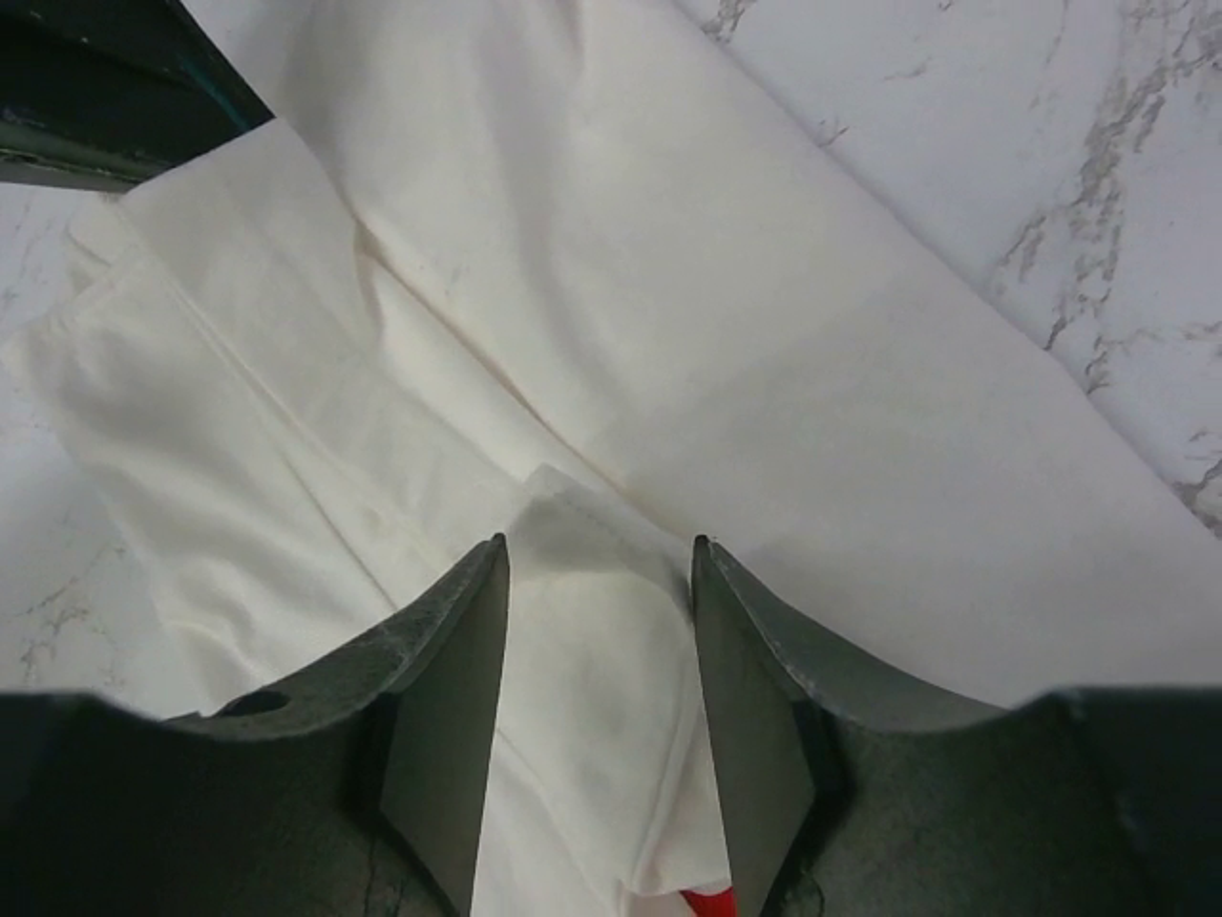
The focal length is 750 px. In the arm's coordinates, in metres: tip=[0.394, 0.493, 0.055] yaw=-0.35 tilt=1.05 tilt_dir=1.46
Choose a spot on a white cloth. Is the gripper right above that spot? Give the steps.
White cloth: at (587, 304)
Where the gripper would land: (638, 564)
Offset right in the image ≈ -0.011 m
Offset up in the image ≈ 0.062 m
Image right, in the arm's axes = (cos(yaw), sin(yaw)) = (cos(-0.35), sin(-0.35)) = (0.939, -0.343)
Image up, in the arm's axes = (-sin(yaw), cos(yaw)) = (0.343, 0.939)
Move = offset right * image right + offset up * image up = -0.011 * (0.939, -0.343) + 0.062 * (0.343, 0.939) = (0.011, 0.062) m
New position = tip + move = (0.394, 0.493) + (0.011, 0.062) = (0.405, 0.555) m
Distance to move = sqrt(0.011^2 + 0.062^2) = 0.063 m
Lined up (within 0.02 m)? 0.063 >= 0.02, so no
